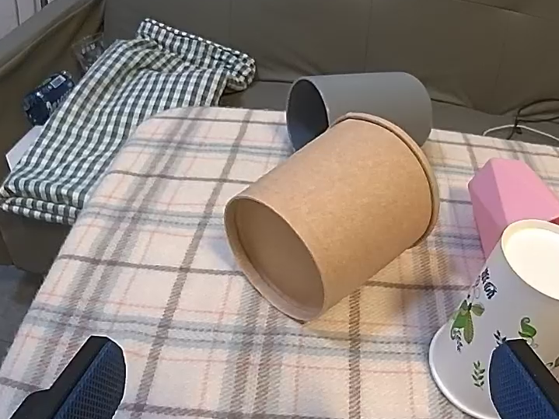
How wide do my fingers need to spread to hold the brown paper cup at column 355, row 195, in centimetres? 7.2 centimetres
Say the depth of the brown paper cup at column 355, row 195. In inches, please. 8.8 inches
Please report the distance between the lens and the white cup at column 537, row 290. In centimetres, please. 17.0 centimetres
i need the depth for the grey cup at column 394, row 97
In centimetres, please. 34.9 centimetres
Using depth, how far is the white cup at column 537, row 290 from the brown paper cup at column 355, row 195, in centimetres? 9.4 centimetres
